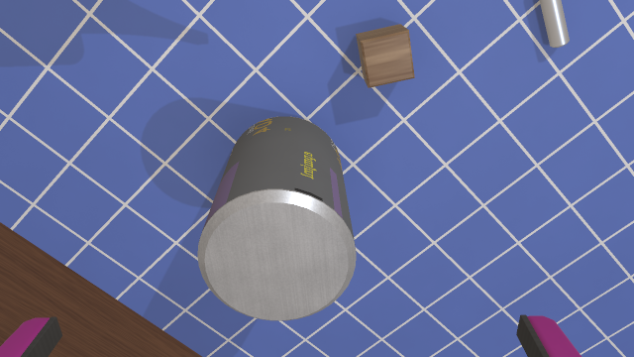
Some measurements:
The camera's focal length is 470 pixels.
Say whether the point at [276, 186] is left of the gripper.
Yes
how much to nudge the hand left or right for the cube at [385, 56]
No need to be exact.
41 millimetres to the right
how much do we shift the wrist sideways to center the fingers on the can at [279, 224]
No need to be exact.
11 millimetres to the left
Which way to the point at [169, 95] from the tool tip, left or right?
Left
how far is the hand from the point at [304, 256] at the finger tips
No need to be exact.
110 millimetres
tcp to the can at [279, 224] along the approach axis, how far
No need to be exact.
98 millimetres
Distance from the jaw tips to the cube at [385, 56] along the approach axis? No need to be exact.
183 millimetres
